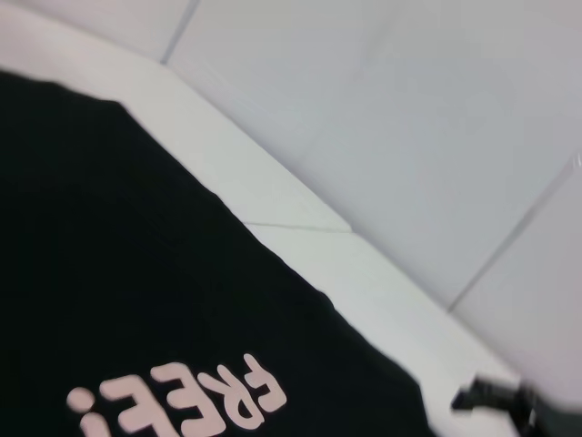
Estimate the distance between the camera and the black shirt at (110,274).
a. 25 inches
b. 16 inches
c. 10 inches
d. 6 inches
b.
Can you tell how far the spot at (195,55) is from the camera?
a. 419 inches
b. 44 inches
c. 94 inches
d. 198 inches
b.
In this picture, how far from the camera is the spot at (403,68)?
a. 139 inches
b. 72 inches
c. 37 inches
c.
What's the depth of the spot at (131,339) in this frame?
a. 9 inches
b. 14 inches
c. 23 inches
b.
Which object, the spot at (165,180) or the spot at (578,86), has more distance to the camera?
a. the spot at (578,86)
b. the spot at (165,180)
a.
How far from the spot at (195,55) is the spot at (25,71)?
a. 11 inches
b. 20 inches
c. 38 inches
b.
